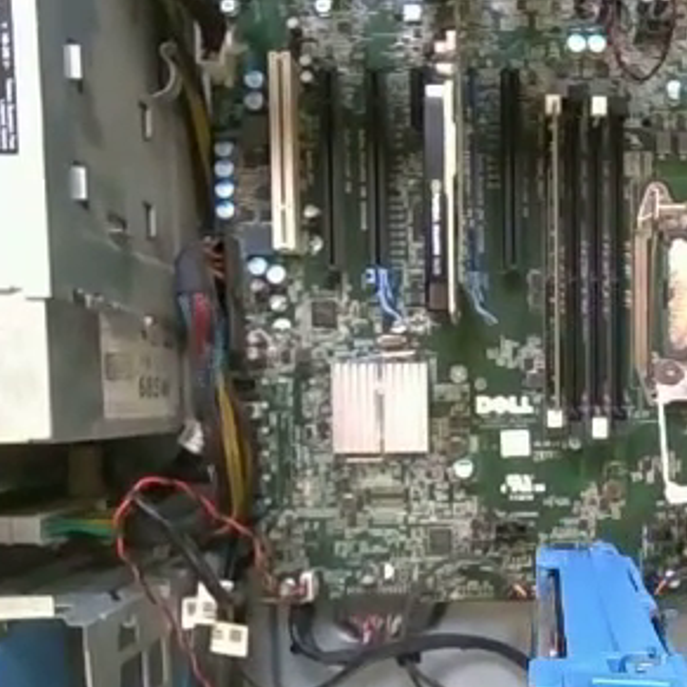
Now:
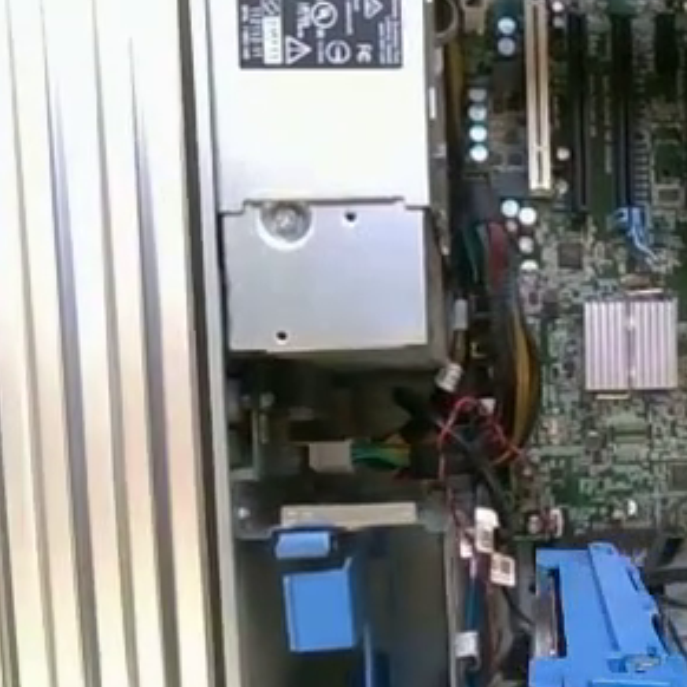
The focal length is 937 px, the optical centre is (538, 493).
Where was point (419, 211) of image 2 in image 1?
[39, 302]
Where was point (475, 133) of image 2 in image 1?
[222, 189]
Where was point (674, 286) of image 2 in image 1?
[431, 347]
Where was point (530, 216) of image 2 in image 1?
[278, 274]
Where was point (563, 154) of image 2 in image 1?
[311, 212]
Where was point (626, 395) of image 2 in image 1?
[380, 458]
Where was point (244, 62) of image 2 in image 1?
out of view
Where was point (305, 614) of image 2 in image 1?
out of view
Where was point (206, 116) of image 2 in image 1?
out of view
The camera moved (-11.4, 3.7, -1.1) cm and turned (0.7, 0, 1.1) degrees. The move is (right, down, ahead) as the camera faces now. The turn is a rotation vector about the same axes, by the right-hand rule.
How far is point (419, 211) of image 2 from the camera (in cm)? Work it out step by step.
Match in image 1: (39, 302)
Lens distortion: small
Without the rotation = (39, 302) rotated by (-0.7, 0, -1.1) degrees = (37, 323)
Disparity in x = 37 - 419 = -382 px
Pixels from centre = 37 - 538 = -501 px
Depth = (focal length * move right - pixels from centre * move ahead) / disparity = (937 * (-11.4) - (-501) * (-1.1)) / (-382) = (-10681.8 - 551.1) / (-382) = -11232.9 / (-382) = 29.4 cm
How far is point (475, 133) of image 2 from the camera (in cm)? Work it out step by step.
Match in image 1: (222, 189)
Lens distortion: small
Without the rotation = (222, 189) rotated by (-0.7, 0, -1.1) degrees = (218, 208)
Disparity in x = 218 - 475 = -257 px
Pixels from centre = 218 - 538 = -320 px
Depth = (focal length * move right - pixels from centre * move ahead) / disparity = (937 * (-11.4) - (-320) * (-1.1)) / (-257) = (-10681.8 - 352) / (-257) = -11033.8 / (-257) = 42.9 cm
